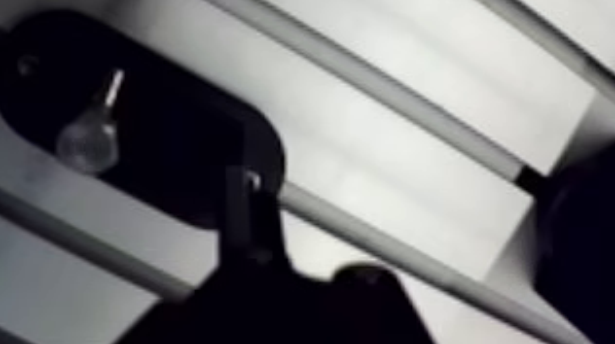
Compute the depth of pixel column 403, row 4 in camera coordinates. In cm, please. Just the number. 25.4
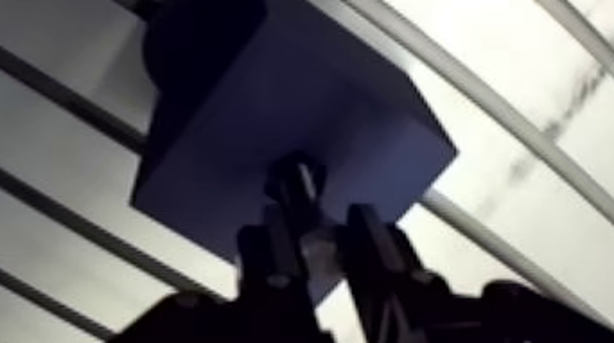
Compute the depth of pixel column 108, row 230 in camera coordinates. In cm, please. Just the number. 29.5
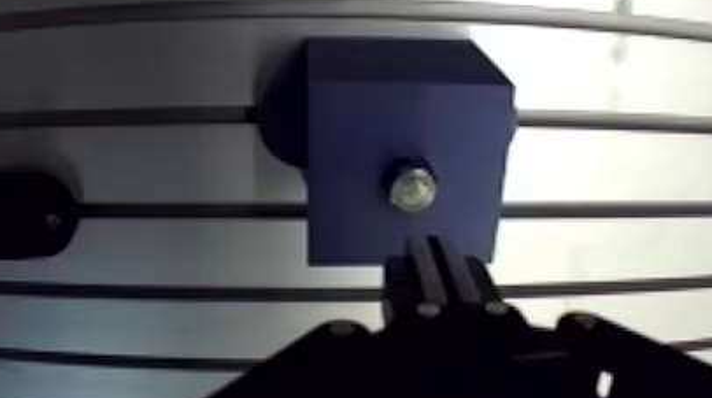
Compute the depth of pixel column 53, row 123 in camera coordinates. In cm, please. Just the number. 30.5
